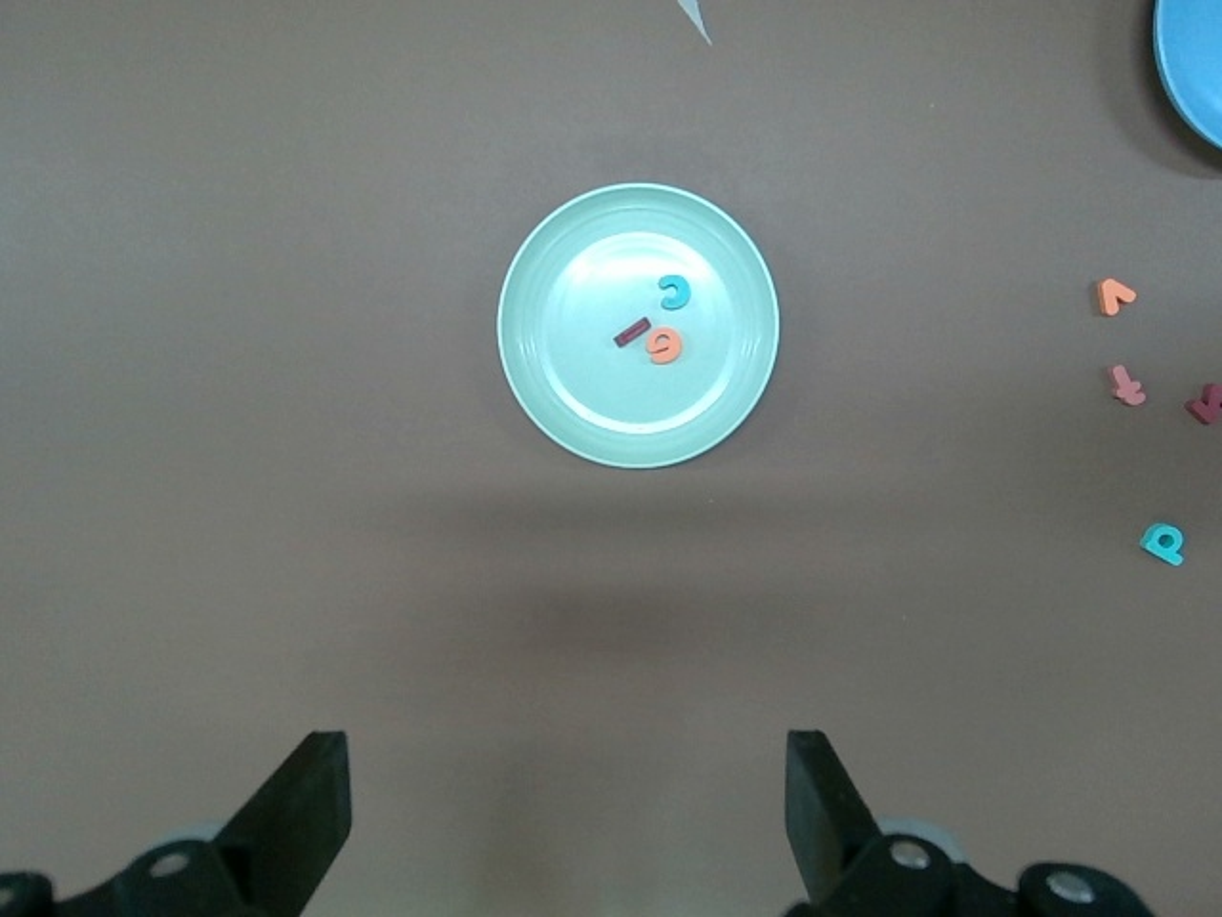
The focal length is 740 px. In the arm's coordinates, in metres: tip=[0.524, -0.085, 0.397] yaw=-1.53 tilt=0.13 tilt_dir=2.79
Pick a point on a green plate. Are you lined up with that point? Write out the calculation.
Green plate: pixel (621, 409)
Where the gripper would land: (628, 442)
Error right in the picture ≈ -0.005 m
Error up in the picture ≈ 0.023 m
Picture right, in the arm's axes = (cos(yaw), sin(yaw)) = (cos(-1.53), sin(-1.53)) = (0.041, -0.999)
Picture up, in the arm's axes = (-sin(yaw), cos(yaw)) = (0.999, 0.041)
Move = error right · picture right + error up · picture up = -0.005 · (0.041, -0.999) + 0.023 · (0.999, 0.041) = (0.023, 0.006) m
New position = tip + move = (0.524, -0.085) + (0.023, 0.006) = (0.547, -0.079) m
Distance to move = √(0.023² + 0.006²) = 0.024 m
Lined up (within 0.02 m)? 0.024 ≥ 0.02, so no
